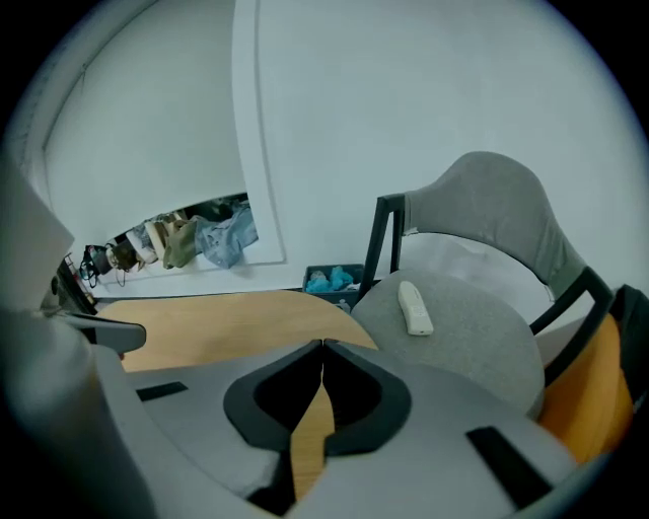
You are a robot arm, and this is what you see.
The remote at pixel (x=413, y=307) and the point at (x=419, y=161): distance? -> 66.5 centimetres
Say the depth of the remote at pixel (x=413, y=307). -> 24.7 centimetres
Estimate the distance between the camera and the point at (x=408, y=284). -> 30.3 centimetres
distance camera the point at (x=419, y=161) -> 55.2 centimetres
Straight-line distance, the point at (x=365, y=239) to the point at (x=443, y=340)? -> 58.6 centimetres
